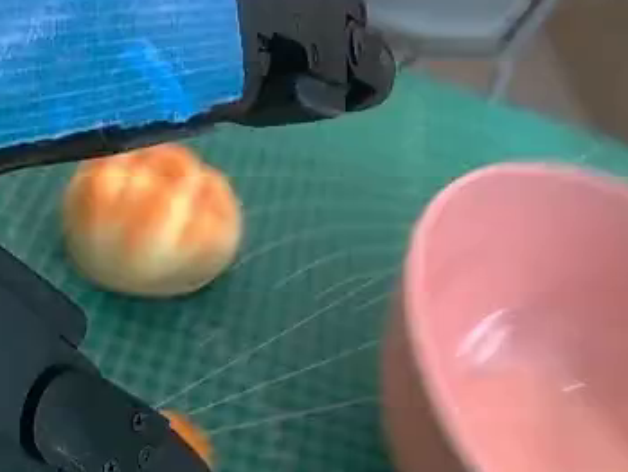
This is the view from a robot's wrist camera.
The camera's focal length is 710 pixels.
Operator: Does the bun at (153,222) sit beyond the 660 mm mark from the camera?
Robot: Nope.
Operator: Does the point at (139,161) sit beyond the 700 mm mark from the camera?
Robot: Nope.
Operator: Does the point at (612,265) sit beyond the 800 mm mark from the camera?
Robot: Nope.
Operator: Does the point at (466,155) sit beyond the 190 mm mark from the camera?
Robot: Yep.
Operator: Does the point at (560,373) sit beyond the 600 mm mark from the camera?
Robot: Nope.
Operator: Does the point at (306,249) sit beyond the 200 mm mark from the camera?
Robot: Yep.
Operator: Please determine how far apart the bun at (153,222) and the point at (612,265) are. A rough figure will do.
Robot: 208 mm.
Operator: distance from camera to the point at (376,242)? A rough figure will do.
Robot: 390 mm.
